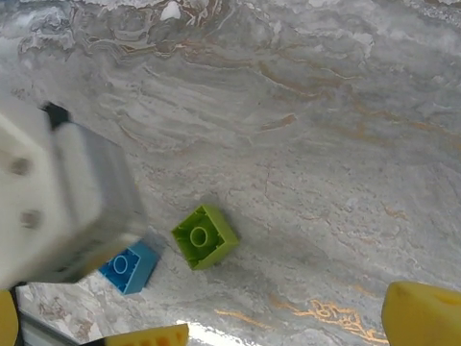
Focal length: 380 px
If the lime green brick @ column 206, row 237 is tapped gently on its right side as the camera sees it, so it shifts a bit, are the blue lego @ column 129, row 271 and the lime green brick @ column 206, row 237 closer together or further apart afterwards?
Answer: closer together
A robot computes the horizontal offset from the lime green brick @ column 206, row 237 to the blue lego @ column 129, row 271 in image pixels, with x increasing rightward. Is that offset negative or positive?
Answer: negative
